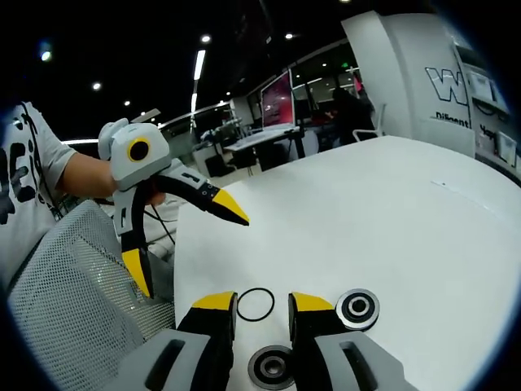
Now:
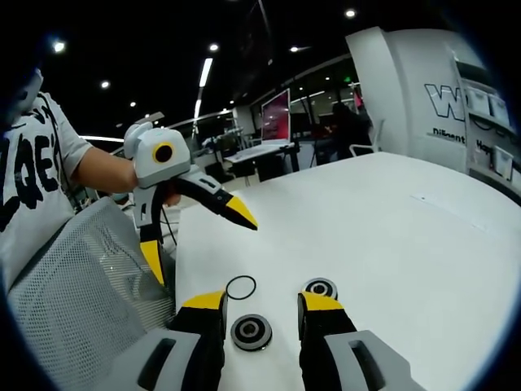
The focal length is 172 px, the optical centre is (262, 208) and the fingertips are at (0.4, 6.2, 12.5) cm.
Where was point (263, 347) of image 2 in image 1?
[290, 384]
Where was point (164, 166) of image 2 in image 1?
[142, 164]
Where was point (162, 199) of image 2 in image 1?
[144, 200]
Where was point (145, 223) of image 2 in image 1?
[125, 230]
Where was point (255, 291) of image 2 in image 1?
[273, 308]
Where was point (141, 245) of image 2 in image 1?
[123, 255]
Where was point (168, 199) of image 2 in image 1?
[151, 200]
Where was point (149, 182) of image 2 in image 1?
[128, 184]
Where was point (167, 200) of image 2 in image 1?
[150, 201]
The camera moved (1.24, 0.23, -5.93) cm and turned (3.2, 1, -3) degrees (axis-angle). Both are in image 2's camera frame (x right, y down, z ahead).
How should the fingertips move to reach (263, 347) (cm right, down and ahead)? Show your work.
In image 1: (290, 384)
Lens distortion: too large to triangulate
Depth by eye ≈ 13.2 cm
Right of the camera ≈ 0.1 cm
Down from the camera ≈ 14.0 cm
Offset = (right, down, depth) - fingertips = (0.1, 14.0, 13.2) - (0.4, 6.2, 12.5) = (-0.3, 7.8, 0.7) cm
Between the fingers? no
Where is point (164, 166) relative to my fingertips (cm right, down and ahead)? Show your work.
In image 1: (142, 164)
Lens distortion: too large to triangulate
Depth by eye ≈ 18.5 cm
Right of the camera ≈ -12.0 cm
Down from the camera ≈ -5.2 cm
Offset = (right, down, depth) - fingertips = (-12.0, -5.2, 18.5) - (0.4, 6.2, 12.5) = (-12.4, -11.4, 6.0) cm
Between the fingers? no
